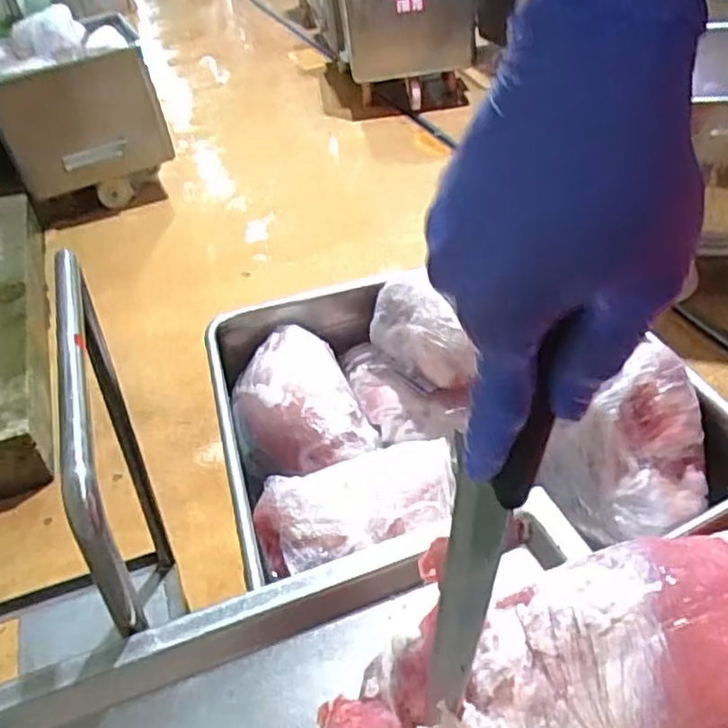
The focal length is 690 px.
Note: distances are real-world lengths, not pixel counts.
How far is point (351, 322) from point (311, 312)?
84 mm

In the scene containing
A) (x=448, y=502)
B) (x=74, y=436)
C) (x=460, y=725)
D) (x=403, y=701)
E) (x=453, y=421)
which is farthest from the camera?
(x=453, y=421)

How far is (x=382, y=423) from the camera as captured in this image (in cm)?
109.7

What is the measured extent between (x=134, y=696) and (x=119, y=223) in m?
2.466

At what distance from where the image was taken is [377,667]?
403 mm

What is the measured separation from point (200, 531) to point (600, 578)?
1.388 meters

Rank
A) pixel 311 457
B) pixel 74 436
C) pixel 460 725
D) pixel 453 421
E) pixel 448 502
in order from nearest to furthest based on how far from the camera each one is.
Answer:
pixel 460 725 → pixel 74 436 → pixel 448 502 → pixel 311 457 → pixel 453 421

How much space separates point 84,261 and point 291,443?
184.4 centimetres

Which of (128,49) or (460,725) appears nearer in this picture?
(460,725)

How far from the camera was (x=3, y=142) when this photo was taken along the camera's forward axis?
2463 millimetres

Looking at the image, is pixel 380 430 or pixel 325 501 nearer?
pixel 325 501

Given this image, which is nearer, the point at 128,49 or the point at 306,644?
the point at 306,644

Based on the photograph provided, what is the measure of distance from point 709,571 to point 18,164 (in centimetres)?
277.6

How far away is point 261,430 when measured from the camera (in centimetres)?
105.4

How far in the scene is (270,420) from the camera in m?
1.049

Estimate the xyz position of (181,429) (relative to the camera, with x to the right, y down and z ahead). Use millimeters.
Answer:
(-500, 178, 1894)

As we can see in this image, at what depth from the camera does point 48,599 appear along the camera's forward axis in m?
1.084

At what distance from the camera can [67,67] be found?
2.325 m

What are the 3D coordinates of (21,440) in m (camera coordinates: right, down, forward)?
(-0.826, 0.185, 1.671)

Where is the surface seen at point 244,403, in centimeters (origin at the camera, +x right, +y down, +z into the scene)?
(-18.7, 6.3, 108.7)

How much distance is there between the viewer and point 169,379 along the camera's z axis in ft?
6.782

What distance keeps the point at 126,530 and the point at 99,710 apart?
1.173 m

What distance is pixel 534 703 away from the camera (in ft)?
1.120
